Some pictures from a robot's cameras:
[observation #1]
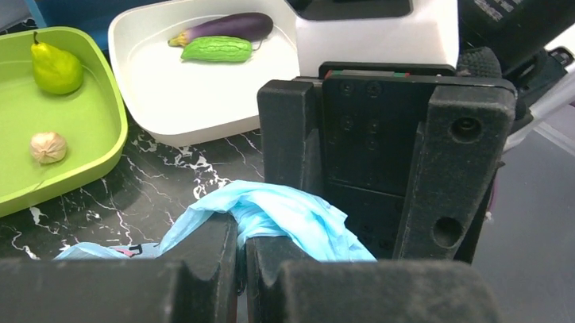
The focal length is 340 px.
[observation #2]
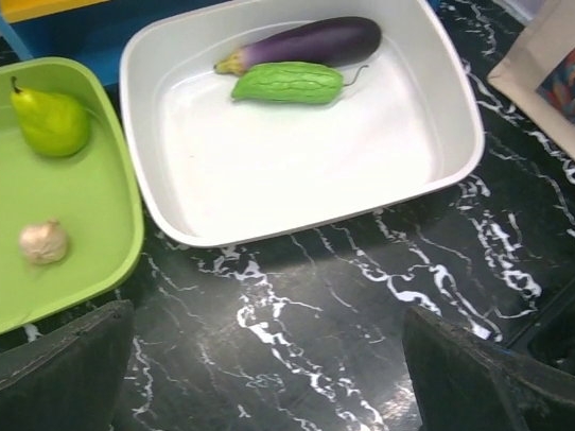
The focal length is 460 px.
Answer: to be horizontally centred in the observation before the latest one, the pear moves right.
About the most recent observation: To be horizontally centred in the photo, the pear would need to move right.
